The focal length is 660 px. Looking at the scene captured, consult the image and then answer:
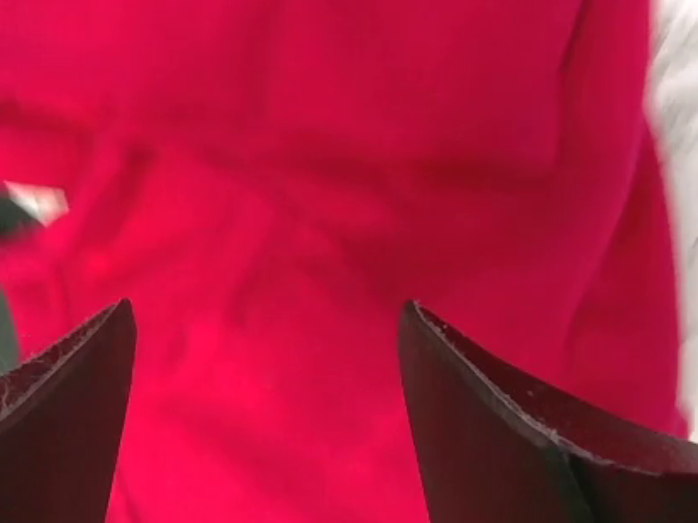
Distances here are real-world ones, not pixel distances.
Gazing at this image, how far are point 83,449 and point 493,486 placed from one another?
0.065 meters

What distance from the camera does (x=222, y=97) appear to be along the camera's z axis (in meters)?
0.182

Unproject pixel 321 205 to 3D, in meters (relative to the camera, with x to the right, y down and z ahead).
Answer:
(-0.008, -0.016, 0.189)

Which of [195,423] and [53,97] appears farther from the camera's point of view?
[195,423]

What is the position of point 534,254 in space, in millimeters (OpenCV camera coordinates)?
(51, -2, 190)

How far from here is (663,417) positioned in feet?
0.656

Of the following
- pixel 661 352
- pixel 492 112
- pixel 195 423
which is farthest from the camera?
pixel 195 423

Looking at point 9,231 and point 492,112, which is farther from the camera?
point 9,231

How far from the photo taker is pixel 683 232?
0.189m

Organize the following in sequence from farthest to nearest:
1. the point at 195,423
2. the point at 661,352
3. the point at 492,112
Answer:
the point at 195,423, the point at 661,352, the point at 492,112

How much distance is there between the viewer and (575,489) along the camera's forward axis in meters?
0.068

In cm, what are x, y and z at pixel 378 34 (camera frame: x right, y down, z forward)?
(0.8, -6.0, 17.3)

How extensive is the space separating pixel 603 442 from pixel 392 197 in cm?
11.8

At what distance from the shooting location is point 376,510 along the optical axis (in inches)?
8.60

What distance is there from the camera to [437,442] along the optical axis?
0.392 feet

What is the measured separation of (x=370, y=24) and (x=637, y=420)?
134 mm

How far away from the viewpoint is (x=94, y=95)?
18.7cm

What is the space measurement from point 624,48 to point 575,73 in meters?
0.013

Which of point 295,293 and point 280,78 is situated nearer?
point 280,78

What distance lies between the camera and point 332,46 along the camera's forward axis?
17.4cm

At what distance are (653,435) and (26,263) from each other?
18.6 cm

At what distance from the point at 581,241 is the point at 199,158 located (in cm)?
11.0

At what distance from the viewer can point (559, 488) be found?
72 mm
